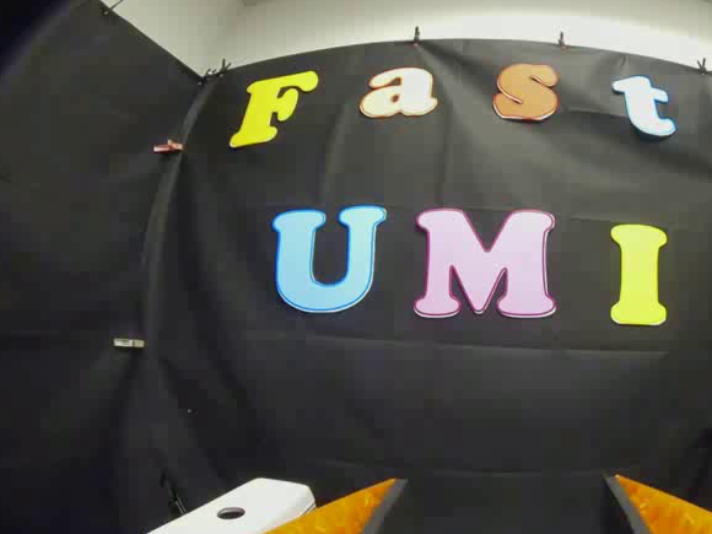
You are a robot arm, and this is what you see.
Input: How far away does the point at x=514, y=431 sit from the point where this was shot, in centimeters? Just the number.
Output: 84.6
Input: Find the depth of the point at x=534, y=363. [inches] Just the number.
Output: 34.2
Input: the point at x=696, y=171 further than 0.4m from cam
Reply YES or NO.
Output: YES
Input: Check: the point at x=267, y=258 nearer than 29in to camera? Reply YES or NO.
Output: NO
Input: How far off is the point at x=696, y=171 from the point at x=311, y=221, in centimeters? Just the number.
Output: 116.0
